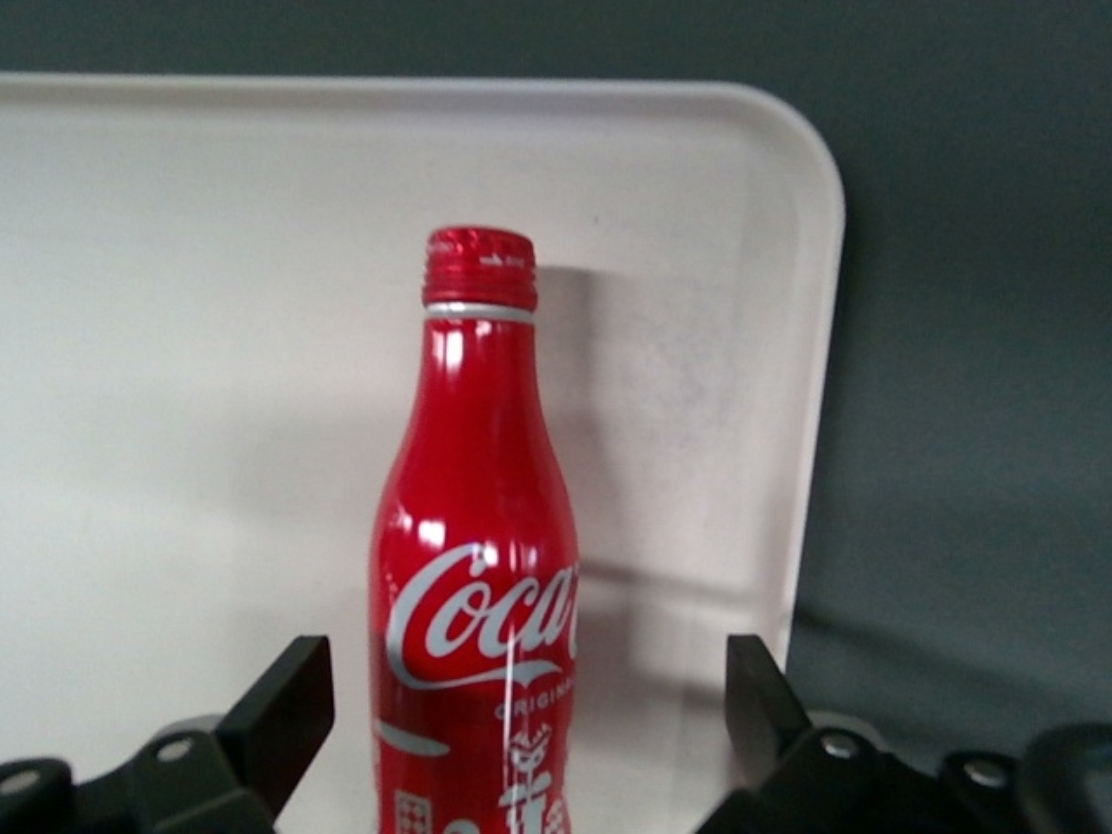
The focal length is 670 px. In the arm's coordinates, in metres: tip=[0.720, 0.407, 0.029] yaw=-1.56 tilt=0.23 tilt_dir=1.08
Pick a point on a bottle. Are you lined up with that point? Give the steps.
Bottle: at (473, 548)
Spot straight below the gripper: (521, 647)
Gap right in the picture ≈ -0.006 m
Gap up in the picture ≈ 0.026 m
Picture right, in the arm's axes = (cos(yaw), sin(yaw)) = (cos(-1.56), sin(-1.56)) = (0.011, -1.000)
Picture up, in the arm's axes = (-sin(yaw), cos(yaw)) = (1.000, 0.011)
Move = gap right * picture right + gap up * picture up = -0.006 * (0.011, -1.000) + 0.026 * (1.000, 0.011) = (0.026, 0.006) m
New position = tip + move = (0.720, 0.407) + (0.026, 0.006) = (0.746, 0.413) m
Distance to move = sqrt(0.026^2 + 0.006^2) = 0.027 m
Lined up (within 0.02 m)? 0.027 >= 0.02, so no
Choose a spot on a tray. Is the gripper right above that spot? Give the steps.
Tray: at (214, 238)
Spot straight below the gripper: (521, 647)
Gap right in the picture ≈ -0.117 m
Gap up in the picture ≈ 0.114 m
Picture right, in the arm's axes = (cos(yaw), sin(yaw)) = (cos(-1.56), sin(-1.56)) = (0.011, -1.000)
Picture up, in the arm's axes = (-sin(yaw), cos(yaw)) = (1.000, 0.011)
Move = gap right * picture right + gap up * picture up = -0.117 * (0.011, -1.000) + 0.114 * (1.000, 0.011) = (0.113, 0.118) m
New position = tip + move = (0.720, 0.407) + (0.113, 0.118) = (0.833, 0.525) m
Distance to move = sqrt(0.113^2 + 0.118^2) = 0.163 m
Lined up (within 0.02 m)? 0.163 >= 0.02, so no
